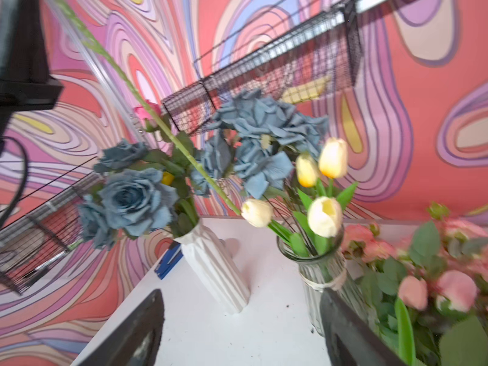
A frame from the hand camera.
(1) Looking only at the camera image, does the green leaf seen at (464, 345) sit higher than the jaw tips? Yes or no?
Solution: no
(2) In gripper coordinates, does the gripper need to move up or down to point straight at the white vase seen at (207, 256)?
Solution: down
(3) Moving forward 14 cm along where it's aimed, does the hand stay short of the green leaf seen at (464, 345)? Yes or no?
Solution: no
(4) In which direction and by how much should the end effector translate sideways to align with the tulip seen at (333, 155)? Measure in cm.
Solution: right by 10.6 cm
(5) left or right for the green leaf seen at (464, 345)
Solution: right
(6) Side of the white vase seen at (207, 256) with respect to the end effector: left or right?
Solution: left
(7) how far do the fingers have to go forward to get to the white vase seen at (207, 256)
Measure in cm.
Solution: about 25.2 cm
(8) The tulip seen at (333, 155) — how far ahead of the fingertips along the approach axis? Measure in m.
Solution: about 0.170 m
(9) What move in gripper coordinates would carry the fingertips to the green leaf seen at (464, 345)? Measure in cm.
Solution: right by 26.7 cm; down by 18.8 cm; forward by 8.0 cm
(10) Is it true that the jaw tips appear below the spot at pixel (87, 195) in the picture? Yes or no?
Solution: yes
